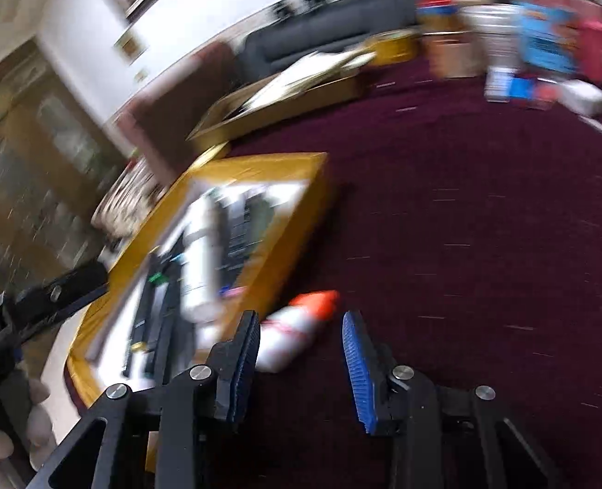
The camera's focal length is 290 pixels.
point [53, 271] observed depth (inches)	84.2
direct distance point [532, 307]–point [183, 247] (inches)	13.8
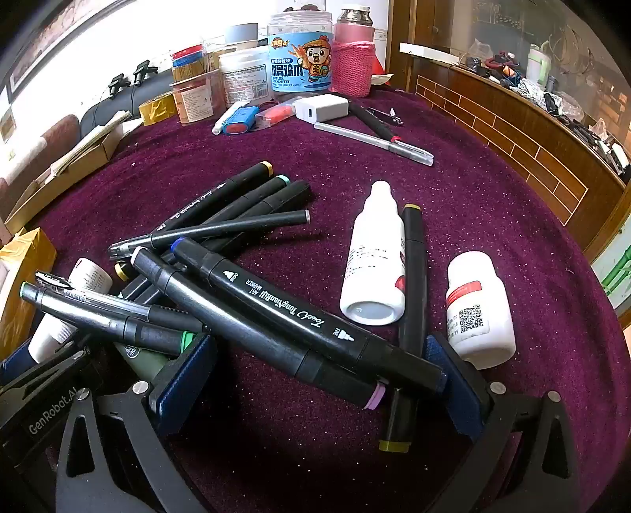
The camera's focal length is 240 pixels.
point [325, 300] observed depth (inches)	5.1
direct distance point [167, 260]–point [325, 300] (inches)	3.8
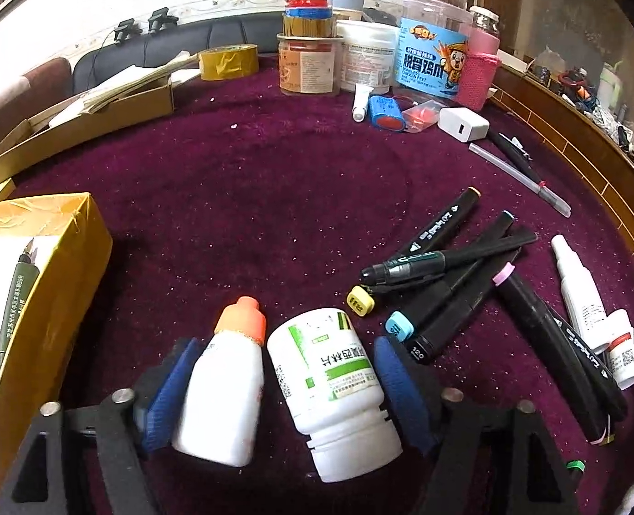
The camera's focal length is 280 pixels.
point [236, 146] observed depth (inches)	8.8
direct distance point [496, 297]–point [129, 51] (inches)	63.0
